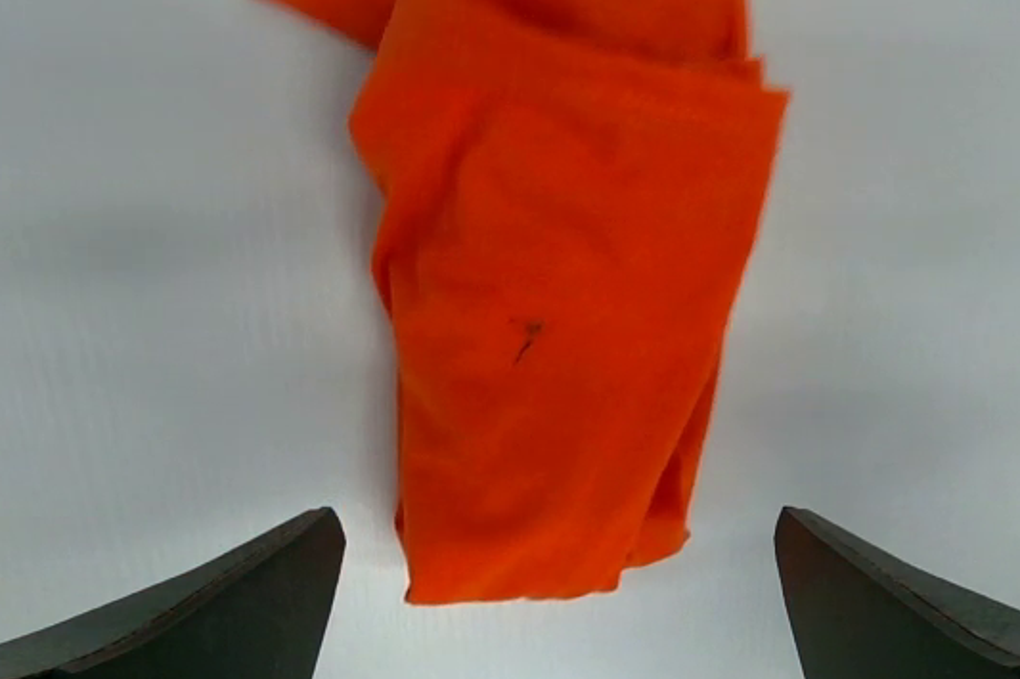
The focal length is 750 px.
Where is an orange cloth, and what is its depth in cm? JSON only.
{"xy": [567, 127], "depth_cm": 21.4}
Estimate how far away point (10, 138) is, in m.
0.219
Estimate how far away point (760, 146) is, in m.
0.234
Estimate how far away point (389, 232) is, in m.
0.225
